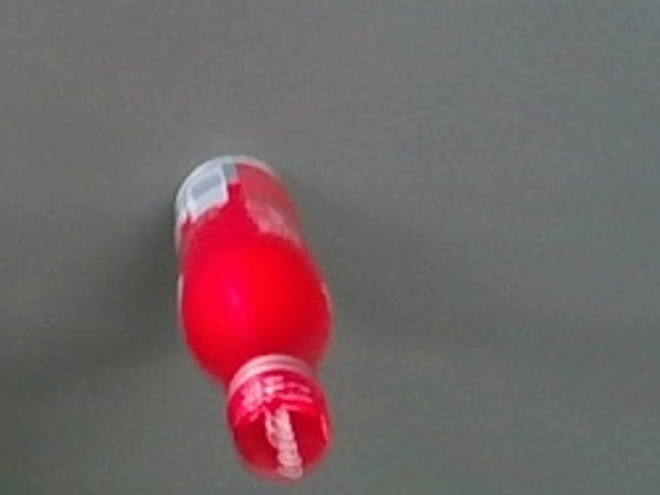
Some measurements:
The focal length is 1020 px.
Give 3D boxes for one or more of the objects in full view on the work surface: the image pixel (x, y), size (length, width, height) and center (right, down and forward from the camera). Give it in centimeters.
- red bottle: [253, 298]; [5.0, 4.6, 17.1]; [-2.9, 0.8, 35.8] cm

